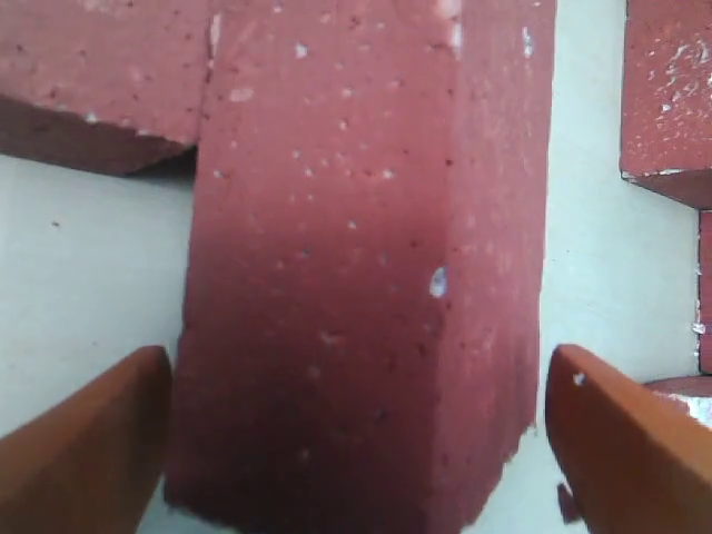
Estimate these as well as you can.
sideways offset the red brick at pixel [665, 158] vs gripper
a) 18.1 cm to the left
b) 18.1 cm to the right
b
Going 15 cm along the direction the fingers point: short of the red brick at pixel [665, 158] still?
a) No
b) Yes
b
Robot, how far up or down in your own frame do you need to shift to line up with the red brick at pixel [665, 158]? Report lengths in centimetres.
0.4 cm up
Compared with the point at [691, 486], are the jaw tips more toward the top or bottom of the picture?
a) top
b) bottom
a
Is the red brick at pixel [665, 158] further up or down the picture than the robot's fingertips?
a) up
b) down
a
